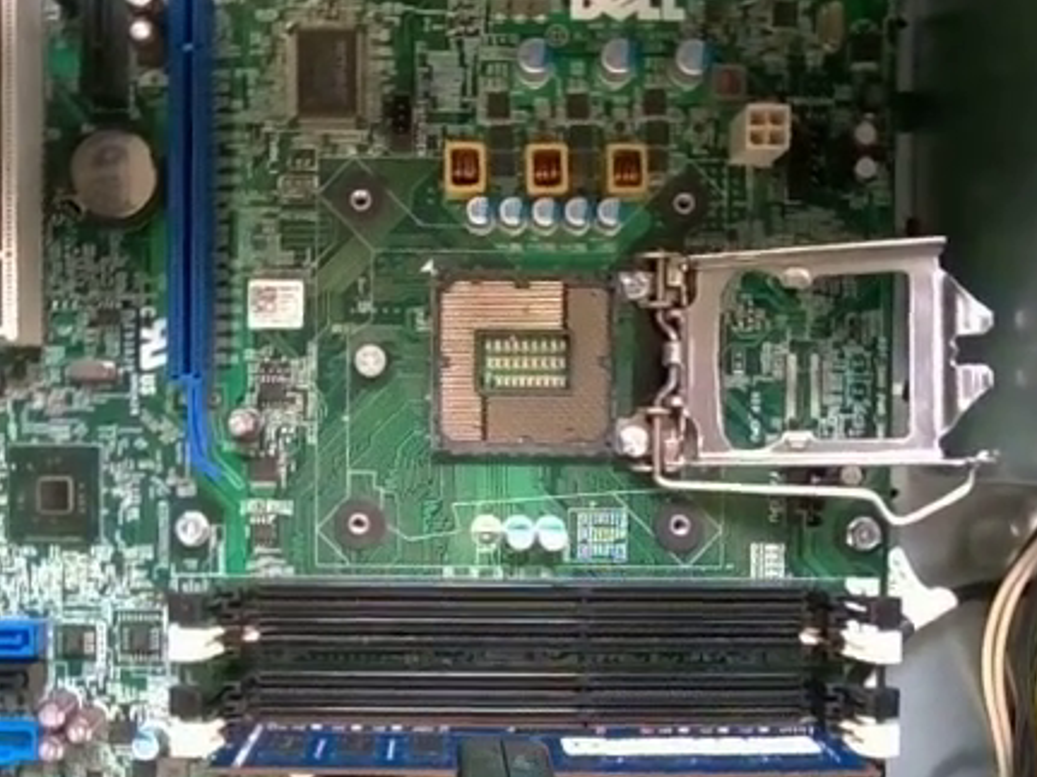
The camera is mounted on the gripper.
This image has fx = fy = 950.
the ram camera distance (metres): 0.200
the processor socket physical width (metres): 0.040
